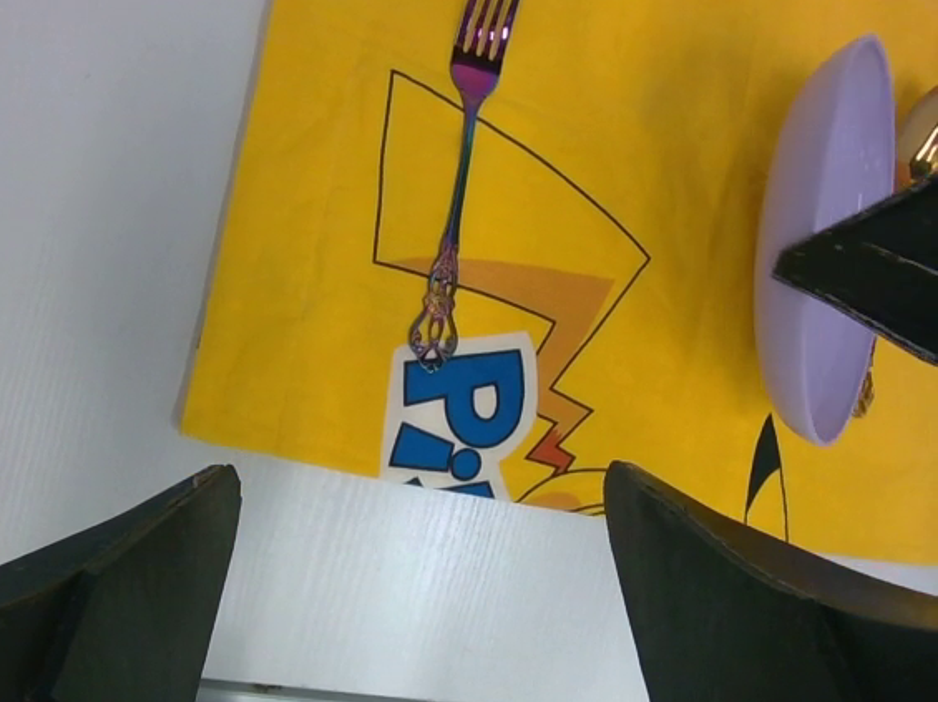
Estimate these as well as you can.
Which way is the fork from the fingertips, left or right, and how far? Use a full sentence.
=> The side offset from the fingertips to the fork works out to 3.0 cm right.
Which way is the yellow placemat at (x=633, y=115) from the fingertips, left or right, and how far? Use a full sentence.
=> The side offset from the fingertips to the yellow placemat works out to 11.4 cm right.
How far forward must the end effector still travel before its fingertips draw level with the yellow placemat? Use a full sentence.
=> Moving straight along its axis, the tool tip reaches the level of the yellow placemat after 25.9 cm.
Distance from the jaw tips to the fork along the approach axis? Use a full sentence.
=> Measured along the approach axis, the fingertips are short of the fork by 26.0 cm.
